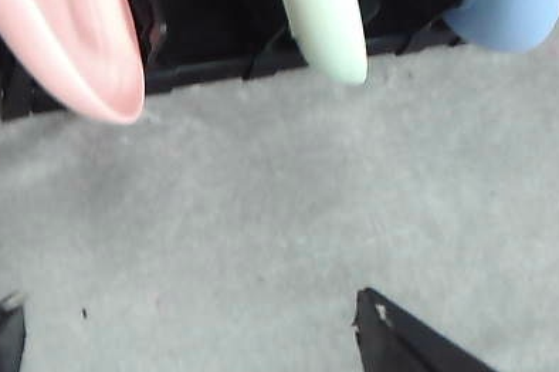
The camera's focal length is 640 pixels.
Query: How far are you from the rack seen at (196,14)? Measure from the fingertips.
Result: 0.325 metres
